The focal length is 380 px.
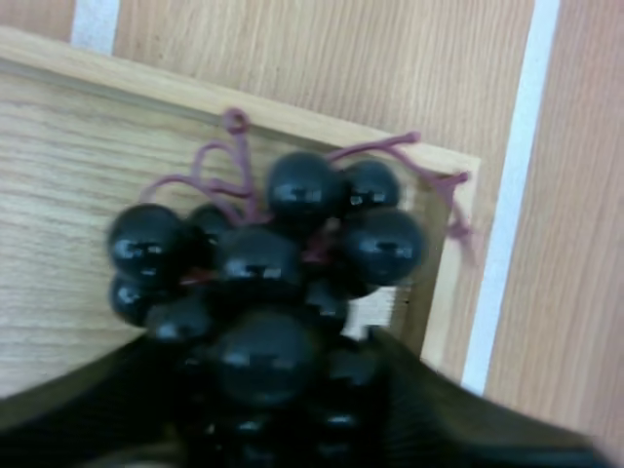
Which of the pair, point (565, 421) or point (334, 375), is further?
point (565, 421)

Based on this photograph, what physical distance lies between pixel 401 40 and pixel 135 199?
0.11 m

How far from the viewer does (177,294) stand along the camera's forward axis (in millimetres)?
98

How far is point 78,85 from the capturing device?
0.343 feet

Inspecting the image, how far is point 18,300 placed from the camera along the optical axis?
0.11 metres

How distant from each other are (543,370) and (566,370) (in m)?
0.01

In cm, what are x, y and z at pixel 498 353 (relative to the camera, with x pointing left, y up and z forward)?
(-8.1, -5.1, 16.4)

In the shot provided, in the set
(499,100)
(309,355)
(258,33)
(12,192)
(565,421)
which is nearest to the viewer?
(309,355)

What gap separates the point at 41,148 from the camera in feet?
0.36

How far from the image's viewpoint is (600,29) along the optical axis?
161mm

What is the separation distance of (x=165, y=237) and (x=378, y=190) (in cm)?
5.7

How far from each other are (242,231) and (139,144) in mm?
52

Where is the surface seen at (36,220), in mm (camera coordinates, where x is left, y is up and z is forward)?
(83, 5, 112)

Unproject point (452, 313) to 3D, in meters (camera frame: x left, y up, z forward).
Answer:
(-0.058, -0.032, 0.157)

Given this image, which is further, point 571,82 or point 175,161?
point 571,82

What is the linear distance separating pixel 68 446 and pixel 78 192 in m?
0.07

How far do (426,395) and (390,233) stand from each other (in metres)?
0.04

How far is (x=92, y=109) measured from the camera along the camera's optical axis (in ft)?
0.37

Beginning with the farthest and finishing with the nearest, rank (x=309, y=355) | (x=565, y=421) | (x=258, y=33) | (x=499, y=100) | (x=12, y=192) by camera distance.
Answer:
(x=565, y=421)
(x=499, y=100)
(x=258, y=33)
(x=12, y=192)
(x=309, y=355)

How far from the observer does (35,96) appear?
0.358ft

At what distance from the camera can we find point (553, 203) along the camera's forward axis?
16.4cm

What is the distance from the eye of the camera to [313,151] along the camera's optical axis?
0.12m

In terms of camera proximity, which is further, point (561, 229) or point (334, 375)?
point (561, 229)
